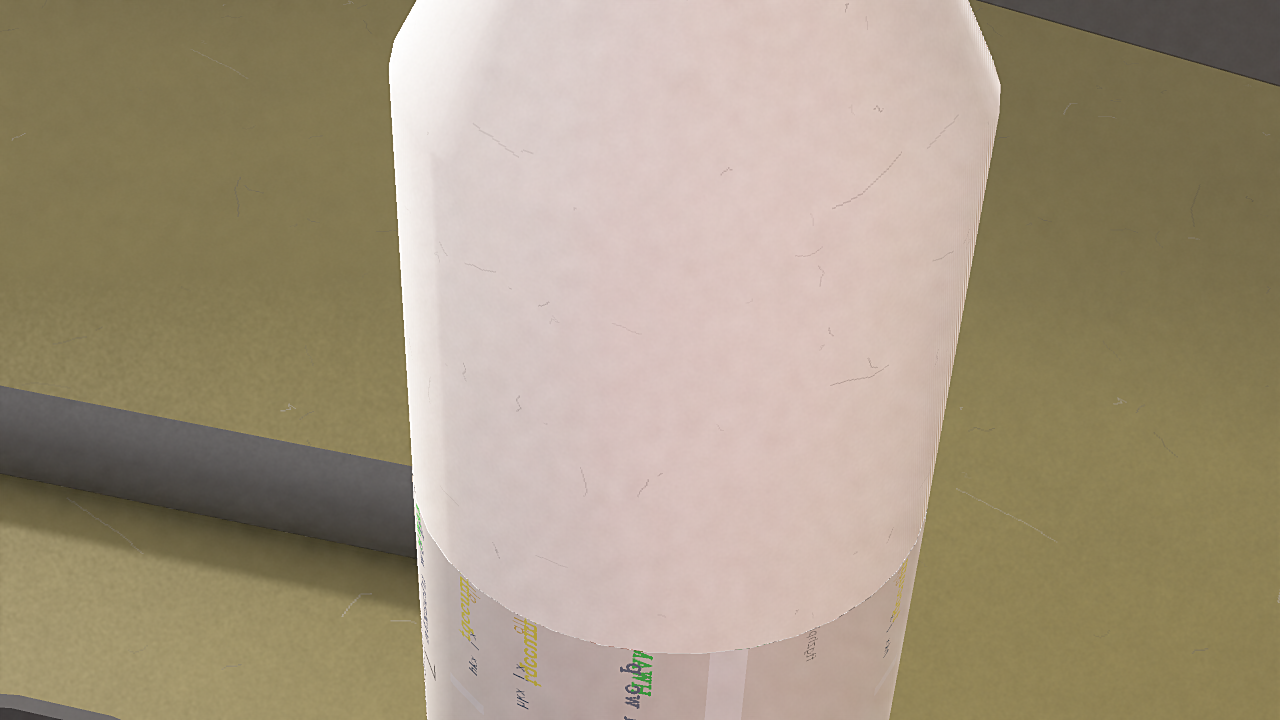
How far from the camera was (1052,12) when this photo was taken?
502 mm

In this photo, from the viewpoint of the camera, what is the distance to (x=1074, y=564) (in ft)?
1.707

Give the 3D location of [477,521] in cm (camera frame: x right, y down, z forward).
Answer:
(-2.5, 2.5, 28.0)

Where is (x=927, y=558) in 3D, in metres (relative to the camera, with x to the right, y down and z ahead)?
(0.082, 0.056, 0.520)

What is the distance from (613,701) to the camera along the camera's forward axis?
288mm

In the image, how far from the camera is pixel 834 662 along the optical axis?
0.294 m

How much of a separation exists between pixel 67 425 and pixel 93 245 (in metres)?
0.125

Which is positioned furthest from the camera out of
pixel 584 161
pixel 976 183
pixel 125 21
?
pixel 125 21

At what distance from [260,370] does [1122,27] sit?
0.278 m

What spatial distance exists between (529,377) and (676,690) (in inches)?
2.44

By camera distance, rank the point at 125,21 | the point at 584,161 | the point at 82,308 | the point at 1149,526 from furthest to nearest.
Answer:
the point at 125,21
the point at 82,308
the point at 1149,526
the point at 584,161

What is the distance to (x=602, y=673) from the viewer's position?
0.285 metres

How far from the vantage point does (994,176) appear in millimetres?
676

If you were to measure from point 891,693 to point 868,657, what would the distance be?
30 millimetres

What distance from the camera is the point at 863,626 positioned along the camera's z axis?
0.966 ft

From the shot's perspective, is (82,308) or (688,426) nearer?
(688,426)

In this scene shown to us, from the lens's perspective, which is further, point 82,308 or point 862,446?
point 82,308

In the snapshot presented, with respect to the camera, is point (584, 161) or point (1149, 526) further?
point (1149, 526)

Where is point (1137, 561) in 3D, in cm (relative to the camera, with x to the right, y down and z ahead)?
(14.2, 5.7, 52.2)

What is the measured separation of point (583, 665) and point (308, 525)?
0.233m

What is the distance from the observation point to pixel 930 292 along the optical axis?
0.839 ft

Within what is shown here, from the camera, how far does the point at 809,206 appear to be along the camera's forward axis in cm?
23.3

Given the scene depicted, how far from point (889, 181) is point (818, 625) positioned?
81 mm
